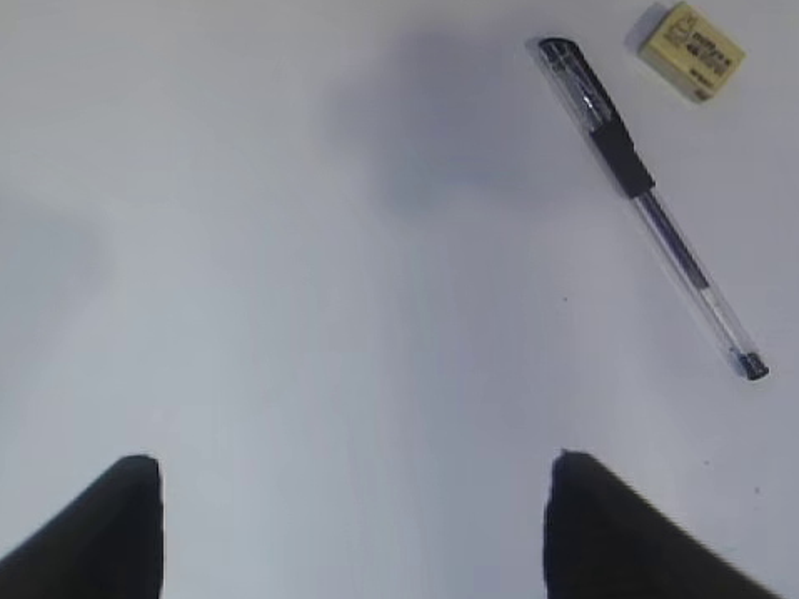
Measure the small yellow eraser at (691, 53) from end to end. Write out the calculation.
Physical size ≈ 3.2 cm
Endpoints: (659, 26), (725, 82)
Size in the image = √((725 − 659)² + (82 − 26)²) = 87 px
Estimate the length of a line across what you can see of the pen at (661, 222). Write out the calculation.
Physical size ≈ 15.0 cm
Endpoints: (551, 38), (755, 379)
Size in the image = √((755 − 551)² + (379 − 38)²) = 397 px
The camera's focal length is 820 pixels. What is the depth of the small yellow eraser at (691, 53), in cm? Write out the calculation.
Depth = focal length × physical size / size in the image = 820 × 3.2 / 87 = 30.2 cm
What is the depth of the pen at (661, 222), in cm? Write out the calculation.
Depth = focal length × physical size / size in the image = 820 × 15.0 / 397 = 31.0 cm
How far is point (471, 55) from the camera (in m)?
0.311
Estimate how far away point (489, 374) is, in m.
0.309
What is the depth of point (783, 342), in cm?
31.9
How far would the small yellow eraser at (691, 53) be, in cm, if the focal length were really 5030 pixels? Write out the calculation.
Depth = focal length × physical size / size in the image = 5030 × 3.2 / 87 = 185.0 cm
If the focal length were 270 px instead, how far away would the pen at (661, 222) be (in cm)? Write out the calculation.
Depth = focal length × physical size / size in the image = 270 × 15.0 / 397 = 10.2 cm
